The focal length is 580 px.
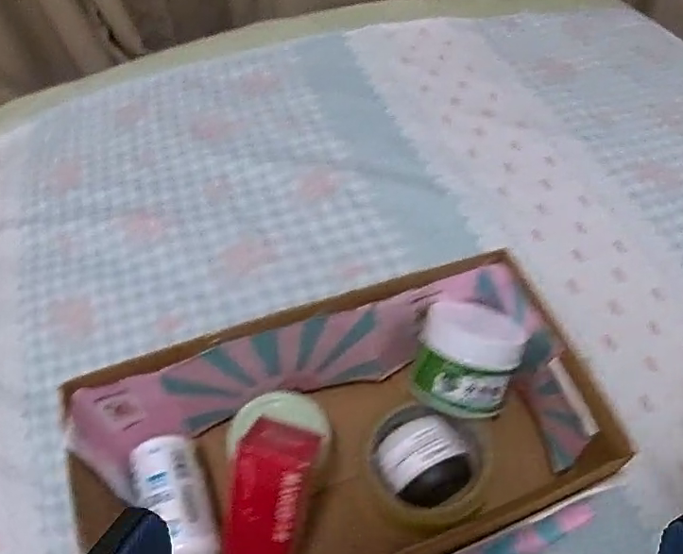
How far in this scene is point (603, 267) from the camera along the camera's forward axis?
51.1 cm

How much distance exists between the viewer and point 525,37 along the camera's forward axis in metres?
0.743

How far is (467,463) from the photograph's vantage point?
1.171ft

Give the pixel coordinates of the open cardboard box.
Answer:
(591,467)

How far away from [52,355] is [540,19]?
0.776 metres

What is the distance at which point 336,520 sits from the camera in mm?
369

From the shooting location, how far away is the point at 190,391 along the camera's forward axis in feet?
1.243

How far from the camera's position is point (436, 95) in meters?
0.675

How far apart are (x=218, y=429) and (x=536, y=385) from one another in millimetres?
233

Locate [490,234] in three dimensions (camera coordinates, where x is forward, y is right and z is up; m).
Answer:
(0.539, 0.141, 0.043)

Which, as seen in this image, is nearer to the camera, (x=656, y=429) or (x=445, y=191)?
(x=656, y=429)

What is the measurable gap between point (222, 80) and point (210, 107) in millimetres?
54

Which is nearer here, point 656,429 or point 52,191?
point 656,429

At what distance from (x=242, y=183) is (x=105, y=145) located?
0.208 m

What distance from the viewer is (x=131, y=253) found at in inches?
21.37

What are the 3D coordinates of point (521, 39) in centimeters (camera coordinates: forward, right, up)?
(74.1, 24.2, 34.4)

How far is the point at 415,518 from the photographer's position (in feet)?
1.120

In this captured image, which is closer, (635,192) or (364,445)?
(364,445)
